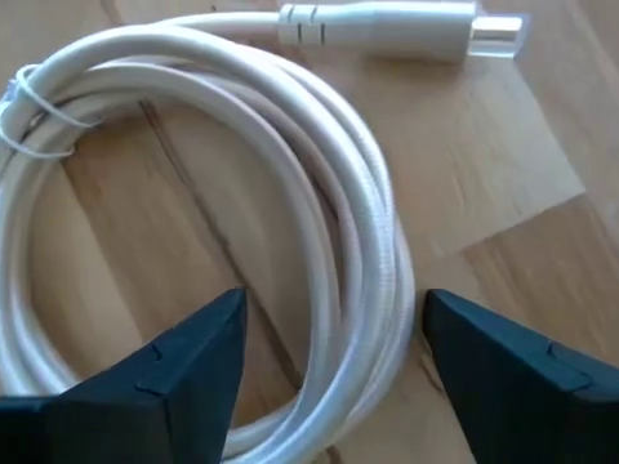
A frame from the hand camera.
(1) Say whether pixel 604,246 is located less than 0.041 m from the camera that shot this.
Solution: No.
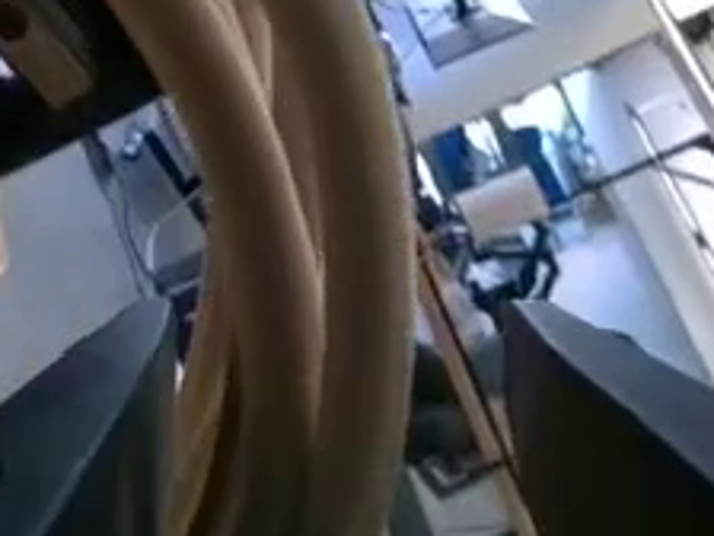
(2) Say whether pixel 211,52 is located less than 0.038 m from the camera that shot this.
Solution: No.
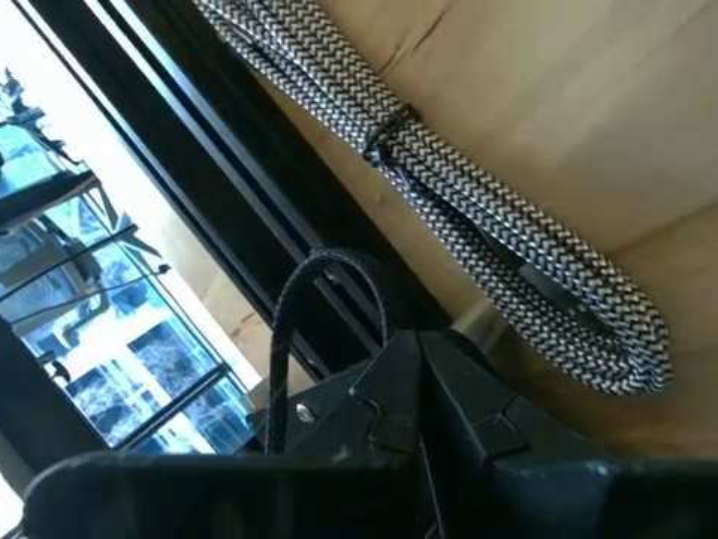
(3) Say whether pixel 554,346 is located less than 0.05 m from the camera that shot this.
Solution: No.
